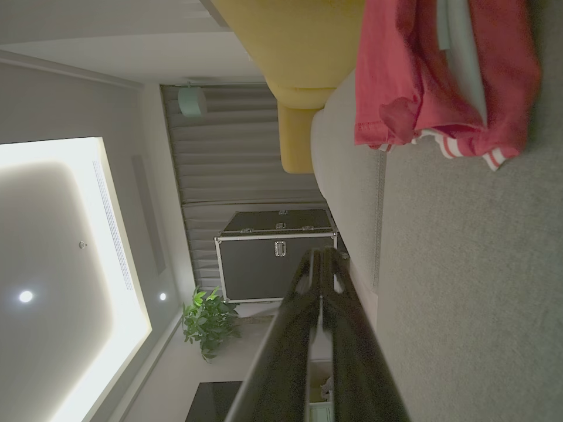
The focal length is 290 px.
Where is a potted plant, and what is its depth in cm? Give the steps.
Location: (207, 319)
Opposite edges: (191, 303), (225, 340)
Size in the image = √((225 - 191)² + (340 - 303)²) = 50 px
Real size ≈ 60.8 cm
Distance = focal length × real size / size in the image = 290 × 60.8 / 50 = 352.6 cm
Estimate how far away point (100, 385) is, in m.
2.252
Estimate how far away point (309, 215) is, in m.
3.367
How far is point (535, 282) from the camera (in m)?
0.136
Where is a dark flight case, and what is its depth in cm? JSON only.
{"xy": [277, 255], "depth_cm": 281.2}
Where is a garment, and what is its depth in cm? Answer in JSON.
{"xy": [441, 75], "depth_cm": 14.7}
